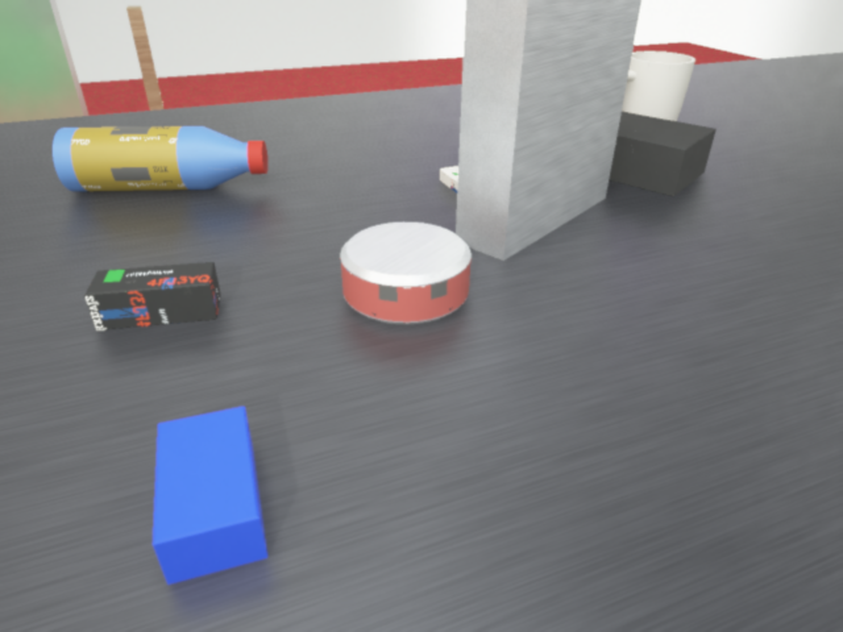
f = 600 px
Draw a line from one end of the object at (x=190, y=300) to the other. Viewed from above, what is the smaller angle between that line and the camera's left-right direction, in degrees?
11 degrees.

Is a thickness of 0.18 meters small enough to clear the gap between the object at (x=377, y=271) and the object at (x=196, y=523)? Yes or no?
No.

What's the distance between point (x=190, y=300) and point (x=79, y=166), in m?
0.25 meters.

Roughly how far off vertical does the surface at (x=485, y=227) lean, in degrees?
0 degrees.

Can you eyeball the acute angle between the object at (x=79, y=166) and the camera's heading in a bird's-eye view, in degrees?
86 degrees.

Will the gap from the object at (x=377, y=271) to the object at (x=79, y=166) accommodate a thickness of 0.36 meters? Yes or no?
No.

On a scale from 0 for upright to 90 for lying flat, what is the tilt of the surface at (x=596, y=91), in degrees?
0 degrees.

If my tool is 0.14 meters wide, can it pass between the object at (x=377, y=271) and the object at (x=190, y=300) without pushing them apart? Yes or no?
No.

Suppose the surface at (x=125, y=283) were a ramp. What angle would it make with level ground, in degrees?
1 degree.

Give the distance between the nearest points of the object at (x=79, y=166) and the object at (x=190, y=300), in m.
0.18 meters.

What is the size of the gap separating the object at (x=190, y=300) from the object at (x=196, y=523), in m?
0.12 meters.

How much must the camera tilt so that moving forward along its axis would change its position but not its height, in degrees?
33 degrees.

